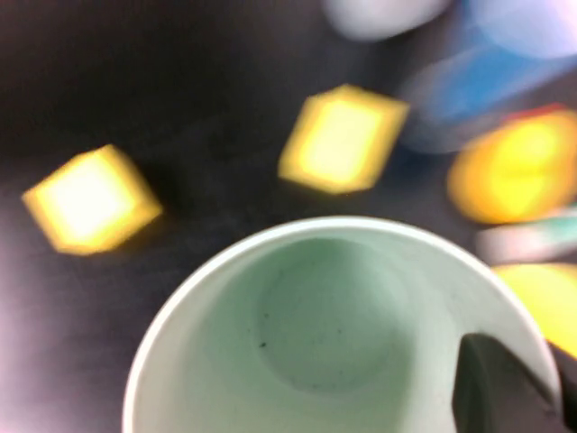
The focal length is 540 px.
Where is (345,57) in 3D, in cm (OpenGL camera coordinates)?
(3.7, 9.6, -31.7)

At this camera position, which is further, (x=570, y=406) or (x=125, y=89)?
(x=125, y=89)

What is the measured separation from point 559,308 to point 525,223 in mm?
48

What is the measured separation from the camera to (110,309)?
30.1cm

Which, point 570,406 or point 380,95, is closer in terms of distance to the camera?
point 570,406

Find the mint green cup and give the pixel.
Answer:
[324,333]

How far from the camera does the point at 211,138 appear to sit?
0.312 metres

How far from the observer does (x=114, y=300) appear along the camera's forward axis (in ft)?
0.988

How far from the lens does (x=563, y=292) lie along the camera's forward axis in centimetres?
28.7

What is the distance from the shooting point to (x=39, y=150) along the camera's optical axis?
31.0cm

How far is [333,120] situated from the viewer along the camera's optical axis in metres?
0.301

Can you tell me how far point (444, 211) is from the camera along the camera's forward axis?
30.7 centimetres

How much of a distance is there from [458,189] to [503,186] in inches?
0.92

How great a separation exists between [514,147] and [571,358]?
227 mm

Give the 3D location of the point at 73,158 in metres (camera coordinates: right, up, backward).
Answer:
(-0.117, 0.036, -0.308)

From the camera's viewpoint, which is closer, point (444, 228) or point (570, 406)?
point (570, 406)

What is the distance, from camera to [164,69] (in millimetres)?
316

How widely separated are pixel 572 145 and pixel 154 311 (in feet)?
0.824
